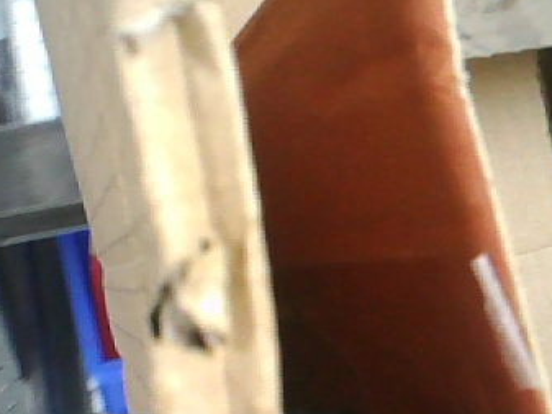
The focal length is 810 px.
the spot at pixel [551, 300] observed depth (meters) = 0.301
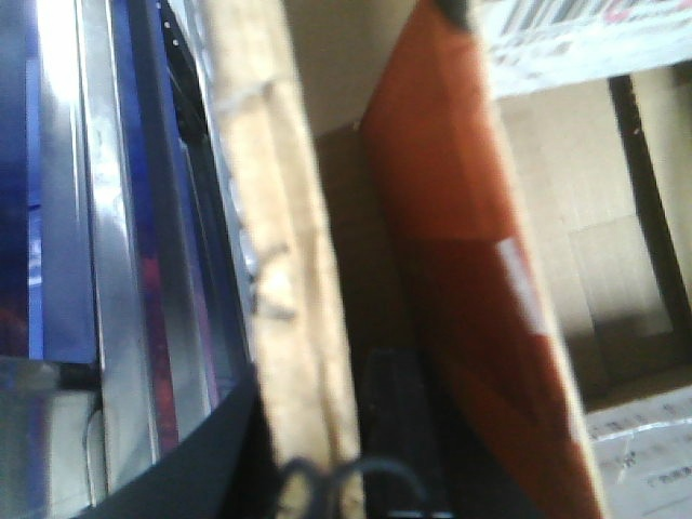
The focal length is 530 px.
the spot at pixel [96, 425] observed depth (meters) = 0.263
